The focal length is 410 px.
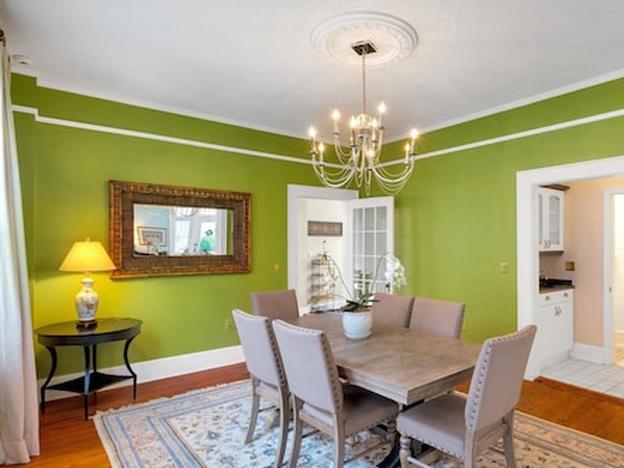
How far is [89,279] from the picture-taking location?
3721 mm

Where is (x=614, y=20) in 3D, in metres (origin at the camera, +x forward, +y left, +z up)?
(2.35, -1.89, 1.33)

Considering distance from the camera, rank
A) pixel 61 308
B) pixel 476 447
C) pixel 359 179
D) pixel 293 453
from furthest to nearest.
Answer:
1. pixel 359 179
2. pixel 61 308
3. pixel 293 453
4. pixel 476 447

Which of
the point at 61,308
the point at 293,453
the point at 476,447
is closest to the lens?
the point at 476,447

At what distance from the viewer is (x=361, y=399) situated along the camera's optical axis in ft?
7.81

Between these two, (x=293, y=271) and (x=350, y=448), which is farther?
(x=293, y=271)

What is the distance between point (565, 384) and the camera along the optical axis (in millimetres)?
3632

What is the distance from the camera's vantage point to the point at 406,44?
2684 mm

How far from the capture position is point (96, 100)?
408 cm

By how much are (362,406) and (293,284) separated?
284 cm

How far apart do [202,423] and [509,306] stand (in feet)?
9.68

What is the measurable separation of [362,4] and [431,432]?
236 centimetres

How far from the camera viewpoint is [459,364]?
2.11 metres

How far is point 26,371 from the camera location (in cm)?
278

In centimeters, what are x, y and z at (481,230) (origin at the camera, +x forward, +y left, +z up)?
(414, -181, 3)

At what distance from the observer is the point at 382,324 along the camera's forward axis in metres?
3.25

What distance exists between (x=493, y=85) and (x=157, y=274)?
362 centimetres

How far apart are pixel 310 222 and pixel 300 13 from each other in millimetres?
5519

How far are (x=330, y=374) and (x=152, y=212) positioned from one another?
2.92 metres

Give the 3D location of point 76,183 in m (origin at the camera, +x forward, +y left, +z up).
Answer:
(3.98, 2.06, 0.44)

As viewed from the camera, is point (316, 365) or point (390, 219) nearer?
point (316, 365)

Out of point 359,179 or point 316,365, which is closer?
point 316,365

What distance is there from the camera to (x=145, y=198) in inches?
167
